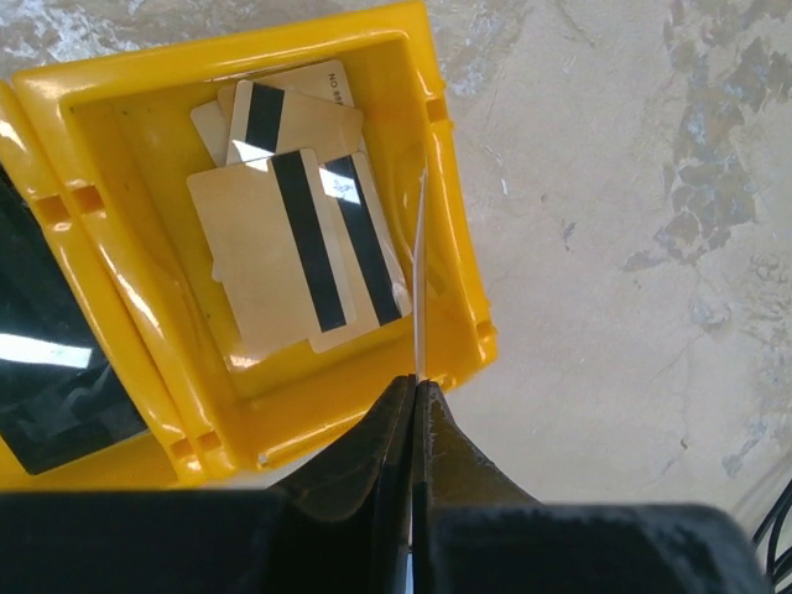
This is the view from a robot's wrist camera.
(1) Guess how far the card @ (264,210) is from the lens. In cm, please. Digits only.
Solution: 23.1
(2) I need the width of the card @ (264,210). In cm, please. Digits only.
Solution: 5.4
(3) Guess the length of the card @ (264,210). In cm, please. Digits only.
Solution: 8.3
